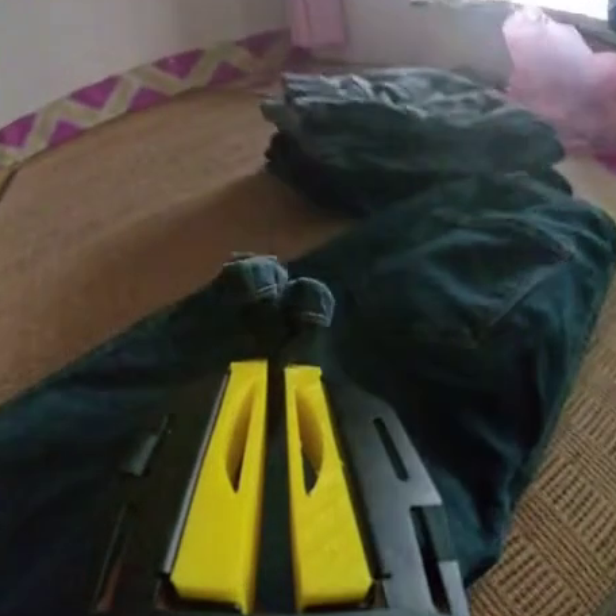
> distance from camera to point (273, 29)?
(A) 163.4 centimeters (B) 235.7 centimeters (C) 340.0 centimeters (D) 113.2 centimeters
A
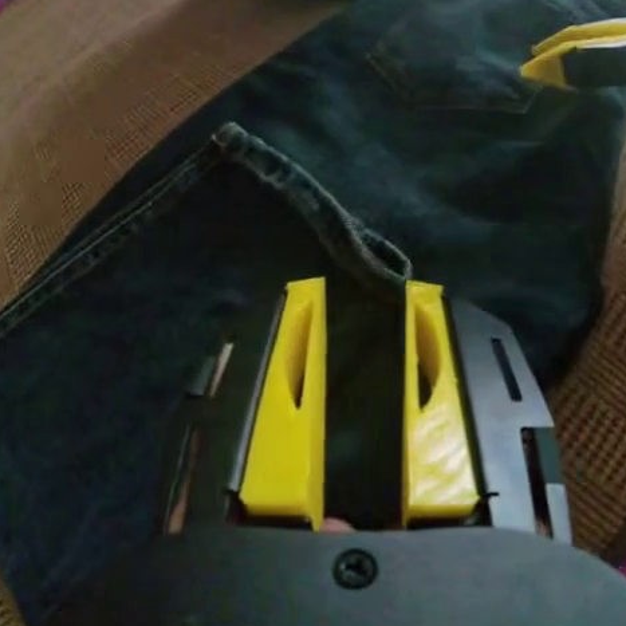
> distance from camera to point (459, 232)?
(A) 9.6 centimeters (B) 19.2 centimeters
B
